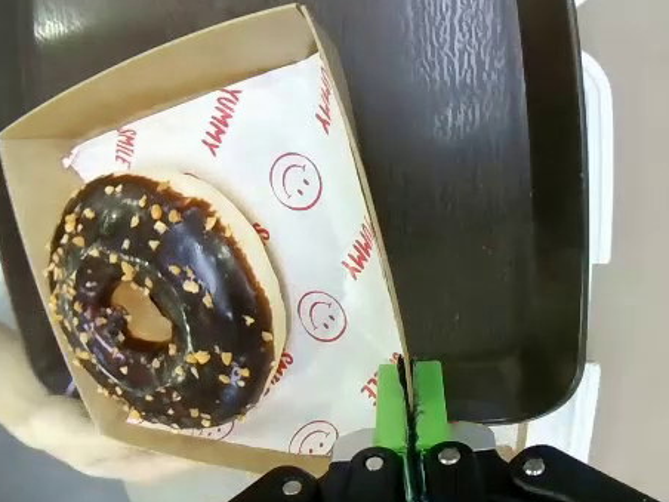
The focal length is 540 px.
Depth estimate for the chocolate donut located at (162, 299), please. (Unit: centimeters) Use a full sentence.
In this image, the depth of the chocolate donut located at (162, 299) is roughly 15.0 cm.
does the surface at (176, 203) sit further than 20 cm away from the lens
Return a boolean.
false
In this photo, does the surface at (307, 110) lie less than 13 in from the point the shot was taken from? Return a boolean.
true
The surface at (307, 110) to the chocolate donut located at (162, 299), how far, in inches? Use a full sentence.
Measured in 3D, the distance from the surface at (307, 110) to the chocolate donut located at (162, 299) is 2.7 in.
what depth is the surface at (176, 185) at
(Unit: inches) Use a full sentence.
In this image, the depth of the surface at (176, 185) is roughly 6.0 in.
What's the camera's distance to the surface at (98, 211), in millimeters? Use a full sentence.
From the viewpoint of this photo, the surface at (98, 211) is 152 mm away.
